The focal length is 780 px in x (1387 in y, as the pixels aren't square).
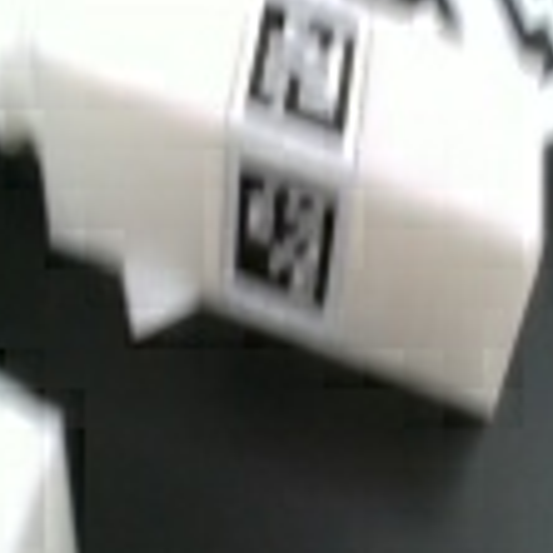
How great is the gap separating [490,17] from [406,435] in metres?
0.09

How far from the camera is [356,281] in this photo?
0.530 feet

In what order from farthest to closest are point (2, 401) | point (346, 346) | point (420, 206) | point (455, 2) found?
1. point (455, 2)
2. point (346, 346)
3. point (420, 206)
4. point (2, 401)

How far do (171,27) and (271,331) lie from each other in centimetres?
4.2

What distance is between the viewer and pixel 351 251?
0.16 metres

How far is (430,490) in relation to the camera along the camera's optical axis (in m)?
0.16

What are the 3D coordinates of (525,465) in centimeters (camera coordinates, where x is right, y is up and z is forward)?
(5.4, -2.3, 16.7)

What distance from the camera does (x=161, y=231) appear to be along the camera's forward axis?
0.553 ft

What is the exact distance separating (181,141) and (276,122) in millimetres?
19

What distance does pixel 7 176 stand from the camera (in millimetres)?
183

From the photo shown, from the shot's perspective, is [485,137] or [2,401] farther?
[485,137]

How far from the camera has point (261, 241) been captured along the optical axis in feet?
0.54

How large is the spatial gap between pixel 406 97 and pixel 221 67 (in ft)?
0.12

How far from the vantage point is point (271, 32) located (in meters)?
0.16

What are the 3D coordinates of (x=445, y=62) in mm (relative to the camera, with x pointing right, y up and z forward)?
(35, 25, 163)

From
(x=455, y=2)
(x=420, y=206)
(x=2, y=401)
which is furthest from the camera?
(x=455, y=2)

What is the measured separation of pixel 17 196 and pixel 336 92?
74 millimetres

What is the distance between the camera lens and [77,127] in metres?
0.16

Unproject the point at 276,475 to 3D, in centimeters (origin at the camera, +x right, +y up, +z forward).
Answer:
(0.0, -2.3, 16.1)

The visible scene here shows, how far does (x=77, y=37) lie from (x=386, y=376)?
0.07 meters

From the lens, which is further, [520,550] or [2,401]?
[520,550]

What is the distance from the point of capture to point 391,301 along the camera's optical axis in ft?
0.53
